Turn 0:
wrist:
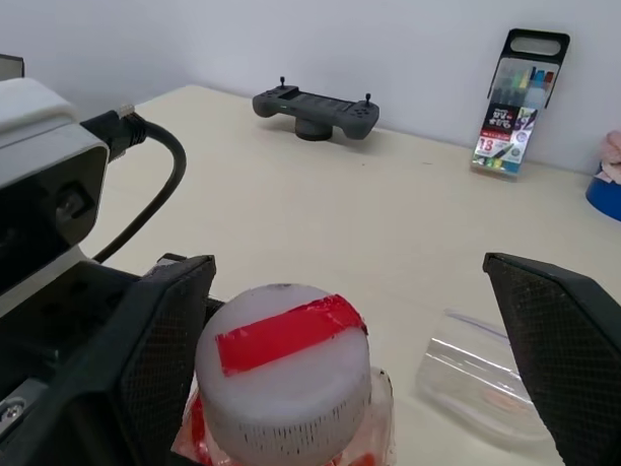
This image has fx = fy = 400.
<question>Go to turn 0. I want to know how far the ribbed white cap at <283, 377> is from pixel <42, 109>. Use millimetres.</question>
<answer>84 millimetres</answer>
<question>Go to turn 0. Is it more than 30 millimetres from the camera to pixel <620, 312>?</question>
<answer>Yep</answer>
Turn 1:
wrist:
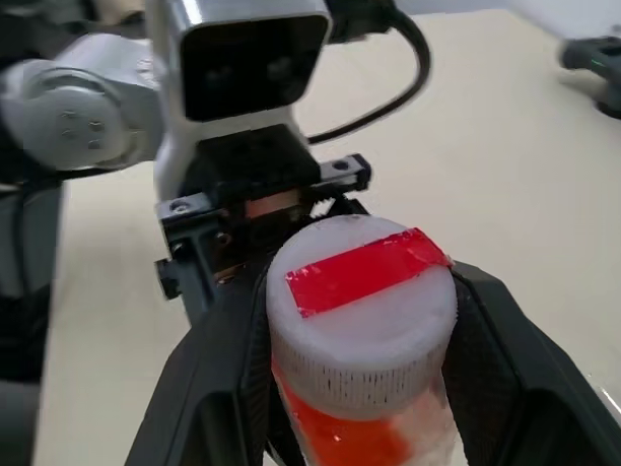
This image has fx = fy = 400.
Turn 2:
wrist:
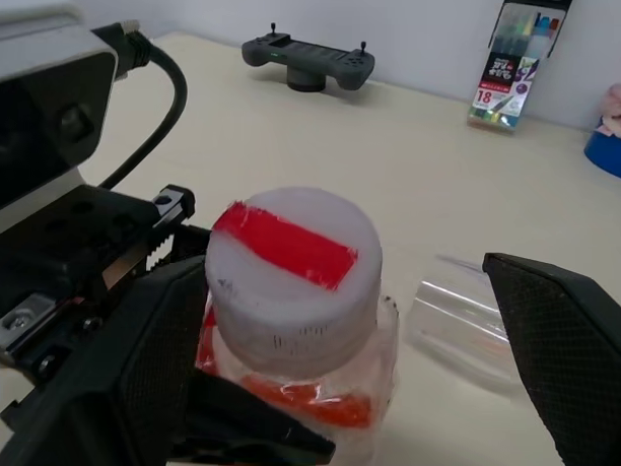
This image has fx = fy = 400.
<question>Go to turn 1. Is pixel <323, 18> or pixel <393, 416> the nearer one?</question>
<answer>Pixel <393, 416></answer>
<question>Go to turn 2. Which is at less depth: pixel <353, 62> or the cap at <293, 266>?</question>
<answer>The cap at <293, 266></answer>
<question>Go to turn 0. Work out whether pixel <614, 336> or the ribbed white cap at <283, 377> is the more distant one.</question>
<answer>The ribbed white cap at <283, 377></answer>
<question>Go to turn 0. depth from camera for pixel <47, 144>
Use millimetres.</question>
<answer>93 millimetres</answer>
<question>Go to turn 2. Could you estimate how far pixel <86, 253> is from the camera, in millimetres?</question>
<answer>116 millimetres</answer>
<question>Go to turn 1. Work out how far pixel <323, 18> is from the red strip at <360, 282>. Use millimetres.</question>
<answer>81 millimetres</answer>
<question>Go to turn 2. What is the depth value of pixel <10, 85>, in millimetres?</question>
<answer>80 millimetres</answer>
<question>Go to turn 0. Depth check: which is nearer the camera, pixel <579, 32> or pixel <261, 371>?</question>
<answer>Pixel <261, 371></answer>
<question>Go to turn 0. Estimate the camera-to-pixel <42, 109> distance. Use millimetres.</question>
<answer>93 millimetres</answer>
